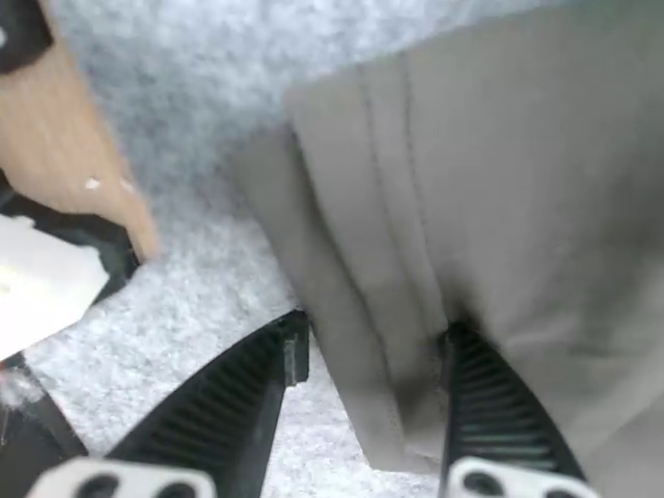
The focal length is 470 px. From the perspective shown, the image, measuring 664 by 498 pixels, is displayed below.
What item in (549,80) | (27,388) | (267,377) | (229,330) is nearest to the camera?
(549,80)

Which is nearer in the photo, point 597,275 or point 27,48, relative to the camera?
point 27,48

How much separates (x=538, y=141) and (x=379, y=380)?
7.6cm

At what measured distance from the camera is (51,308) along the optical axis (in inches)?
4.23

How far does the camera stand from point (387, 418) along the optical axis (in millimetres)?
140

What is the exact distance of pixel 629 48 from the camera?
0.238 ft

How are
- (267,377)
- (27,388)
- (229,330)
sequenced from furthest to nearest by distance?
(27,388) → (229,330) → (267,377)

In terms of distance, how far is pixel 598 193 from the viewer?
3.56 inches

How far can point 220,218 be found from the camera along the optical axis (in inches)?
3.91

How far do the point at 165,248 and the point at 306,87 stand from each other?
5.0 centimetres

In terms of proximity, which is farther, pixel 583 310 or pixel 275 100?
pixel 583 310

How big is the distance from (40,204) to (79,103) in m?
0.030

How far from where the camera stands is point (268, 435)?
0.100m

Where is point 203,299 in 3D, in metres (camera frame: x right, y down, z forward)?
(-0.034, 0.012, 0.114)

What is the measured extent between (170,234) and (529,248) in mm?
78

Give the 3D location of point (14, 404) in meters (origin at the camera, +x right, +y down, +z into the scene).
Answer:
(-0.101, 0.048, 0.144)

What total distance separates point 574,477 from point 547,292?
43 mm

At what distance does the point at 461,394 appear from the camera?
94 mm

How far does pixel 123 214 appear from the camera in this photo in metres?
0.101

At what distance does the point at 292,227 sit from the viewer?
10.1 cm

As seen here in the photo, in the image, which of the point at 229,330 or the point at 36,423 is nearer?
the point at 229,330

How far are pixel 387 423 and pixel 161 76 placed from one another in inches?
4.38

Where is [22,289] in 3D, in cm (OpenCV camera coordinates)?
(-6.9, 0.9, 10.2)
